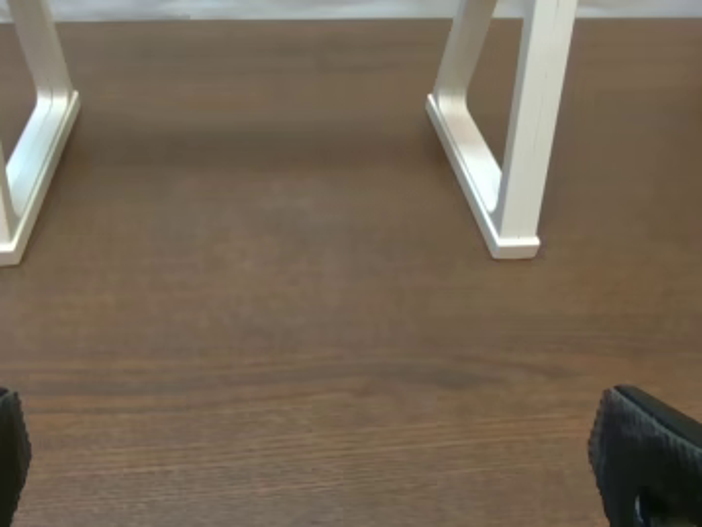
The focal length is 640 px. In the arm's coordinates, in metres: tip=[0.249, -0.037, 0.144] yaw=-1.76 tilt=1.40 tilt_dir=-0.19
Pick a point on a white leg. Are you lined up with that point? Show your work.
White leg: at (510, 194)
Spot straight below the gripper: below the image
Error right in the image: about 0.112 m
Error up in the image: about 0.222 m
Image right, in the arm's axes = (cos(yaw), sin(yaw)) = (cos(-1.76), sin(-1.76)) = (-0.188, -0.982)
Image up, in the arm's axes = (-sin(yaw), cos(yaw)) = (0.982, -0.188)
Move = error right * image right + error up * image up = 0.112 * (-0.188, -0.982) + 0.222 * (0.982, -0.188) = (0.197, -0.152) m
New position = tip + move = (0.249, -0.037) + (0.197, -0.152) = (0.446, -0.189) m
Length of the move = sqrt(0.197^2 + (-0.152)^2) = 0.249 m
Lined up (within 0.02 m)? 0.249 >= 0.02, so no
